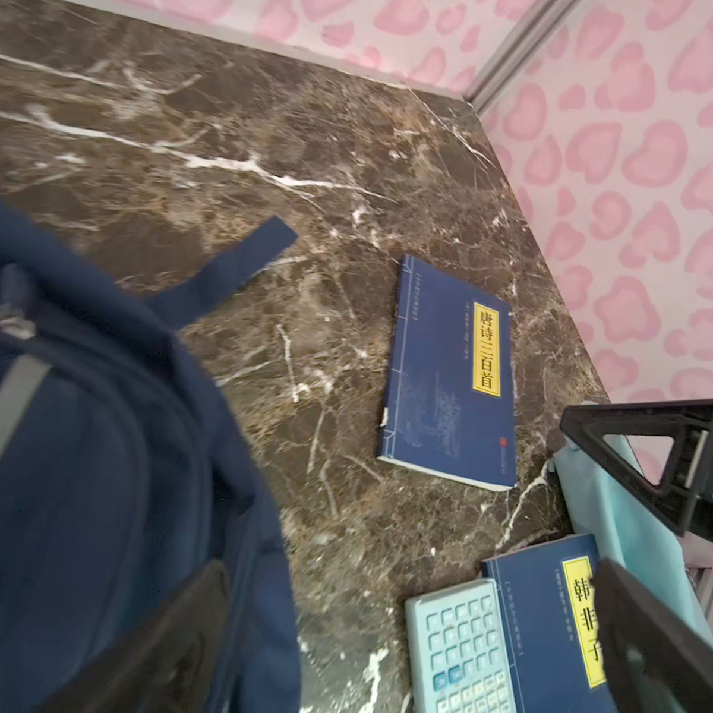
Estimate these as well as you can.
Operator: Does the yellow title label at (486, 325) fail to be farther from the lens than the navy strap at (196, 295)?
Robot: no
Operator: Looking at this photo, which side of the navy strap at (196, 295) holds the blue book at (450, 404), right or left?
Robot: right
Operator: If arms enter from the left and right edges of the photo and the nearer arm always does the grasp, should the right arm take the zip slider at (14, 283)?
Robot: no
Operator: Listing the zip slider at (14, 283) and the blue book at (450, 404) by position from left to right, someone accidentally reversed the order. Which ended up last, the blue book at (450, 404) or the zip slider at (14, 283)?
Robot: the zip slider
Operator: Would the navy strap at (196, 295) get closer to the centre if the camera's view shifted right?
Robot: no
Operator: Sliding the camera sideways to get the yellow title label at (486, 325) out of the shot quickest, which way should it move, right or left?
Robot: left
